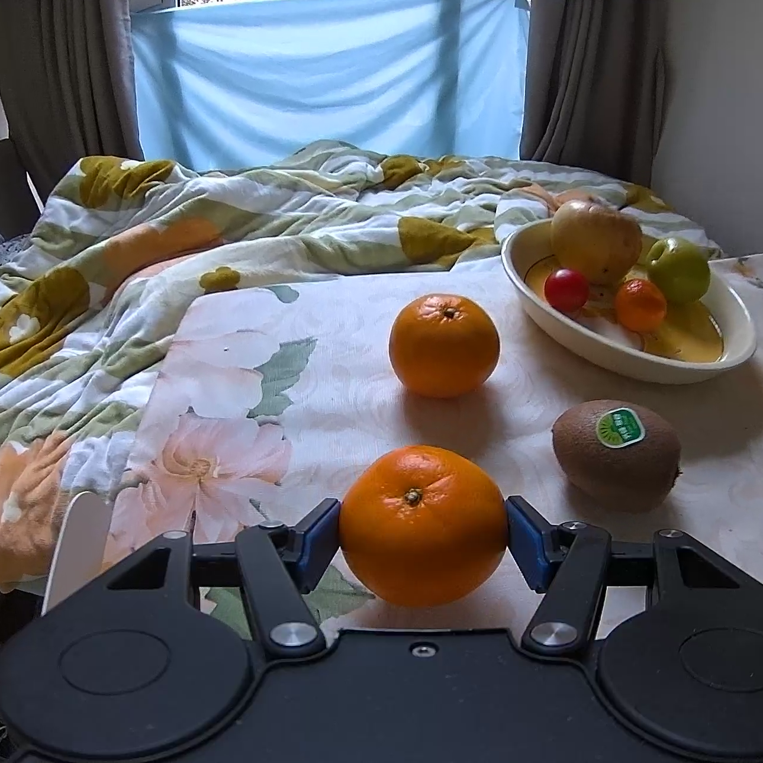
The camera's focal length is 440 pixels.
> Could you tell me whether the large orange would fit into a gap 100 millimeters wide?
Yes
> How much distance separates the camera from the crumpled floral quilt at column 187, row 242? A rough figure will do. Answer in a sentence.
The camera is 689 millimeters from the crumpled floral quilt.
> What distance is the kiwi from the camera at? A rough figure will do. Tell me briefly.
171 millimeters, roughly.
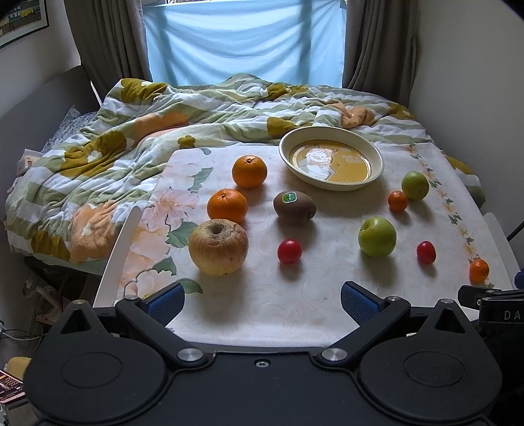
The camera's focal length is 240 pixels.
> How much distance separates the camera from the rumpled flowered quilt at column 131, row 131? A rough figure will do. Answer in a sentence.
The camera is 855 millimeters from the rumpled flowered quilt.
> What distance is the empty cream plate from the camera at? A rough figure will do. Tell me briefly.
457 millimeters, roughly.
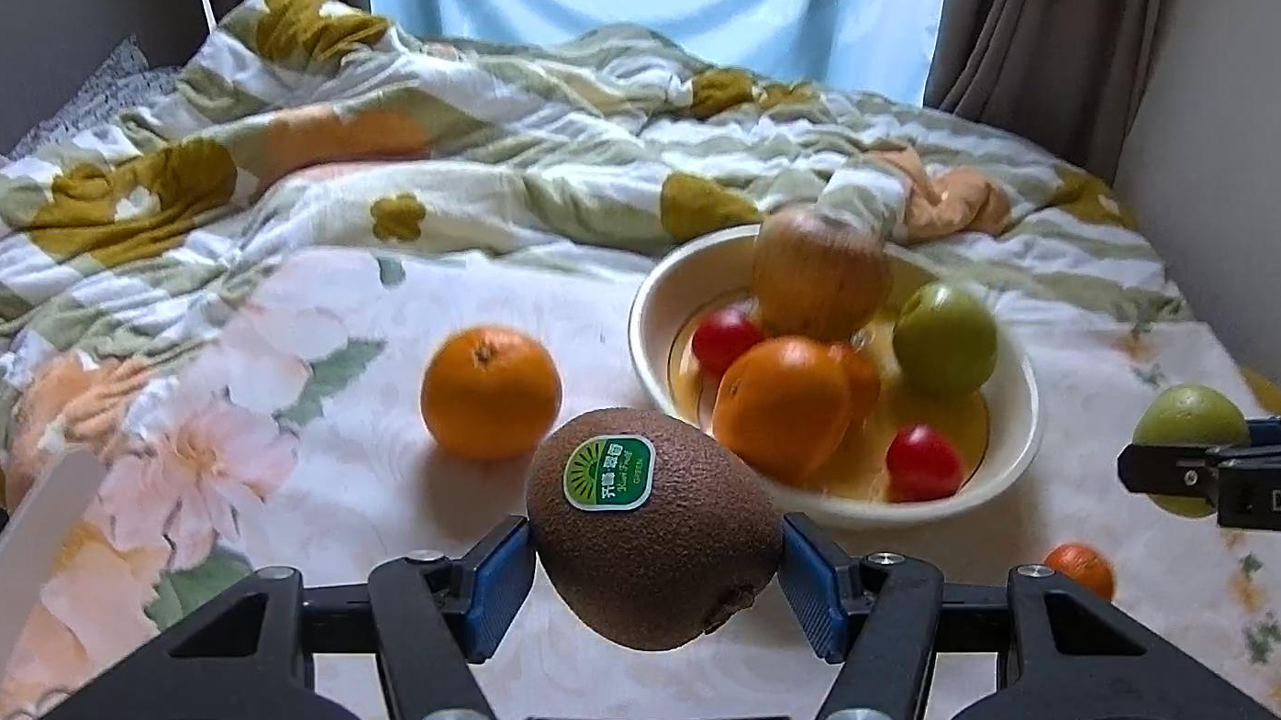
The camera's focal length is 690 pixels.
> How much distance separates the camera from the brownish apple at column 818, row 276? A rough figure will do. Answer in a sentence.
The camera is 307 millimeters from the brownish apple at column 818, row 276.
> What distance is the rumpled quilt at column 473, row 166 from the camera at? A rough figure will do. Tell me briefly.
752 millimeters, roughly.
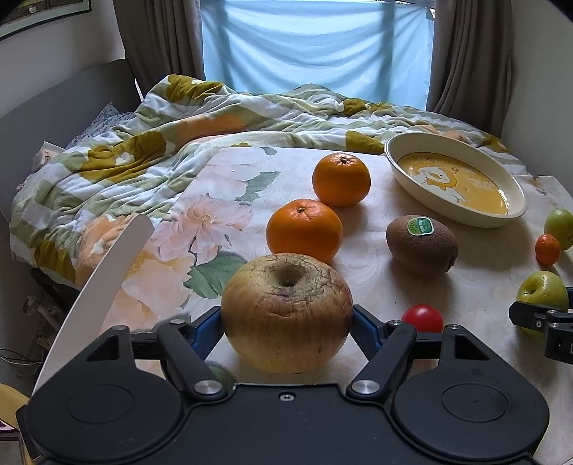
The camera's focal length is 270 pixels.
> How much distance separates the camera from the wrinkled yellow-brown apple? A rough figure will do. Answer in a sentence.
The camera is 112 millimeters from the wrinkled yellow-brown apple.
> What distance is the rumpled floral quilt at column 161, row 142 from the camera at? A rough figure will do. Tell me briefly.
789 millimeters, roughly.
